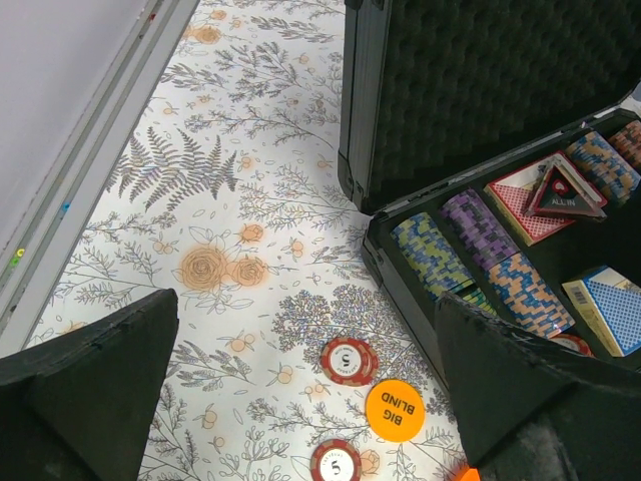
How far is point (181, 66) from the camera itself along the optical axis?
19.34 inches

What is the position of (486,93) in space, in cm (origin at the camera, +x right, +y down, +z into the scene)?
(13.8, -12.2, 36.2)

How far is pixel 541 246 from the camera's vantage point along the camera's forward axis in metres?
0.38

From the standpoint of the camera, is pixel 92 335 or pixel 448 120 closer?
pixel 92 335

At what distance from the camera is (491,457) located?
0.331 ft

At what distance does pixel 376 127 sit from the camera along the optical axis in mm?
287

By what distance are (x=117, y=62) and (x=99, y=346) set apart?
1.785 ft

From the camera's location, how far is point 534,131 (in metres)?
0.42

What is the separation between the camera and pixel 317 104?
48.7 cm

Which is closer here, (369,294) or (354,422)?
(354,422)

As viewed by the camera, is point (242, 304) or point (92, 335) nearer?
point (92, 335)

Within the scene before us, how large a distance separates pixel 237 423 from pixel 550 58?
40.1cm

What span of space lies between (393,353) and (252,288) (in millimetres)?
136

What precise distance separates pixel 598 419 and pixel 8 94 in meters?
0.49

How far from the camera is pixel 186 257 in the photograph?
0.39 meters

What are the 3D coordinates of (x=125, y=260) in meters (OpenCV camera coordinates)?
(-0.178, 0.018, 0.387)

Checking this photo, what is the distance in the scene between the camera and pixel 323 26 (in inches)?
21.34
